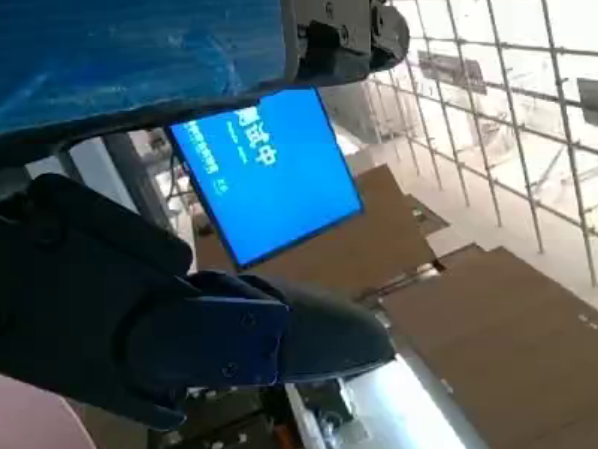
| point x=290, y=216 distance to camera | 1.45 metres |
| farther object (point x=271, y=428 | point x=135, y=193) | Point x=271, y=428 |
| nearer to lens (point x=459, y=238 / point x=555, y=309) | Point x=555, y=309 |
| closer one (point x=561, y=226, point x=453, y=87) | Point x=561, y=226 |
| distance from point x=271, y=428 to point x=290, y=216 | 1.70 metres |
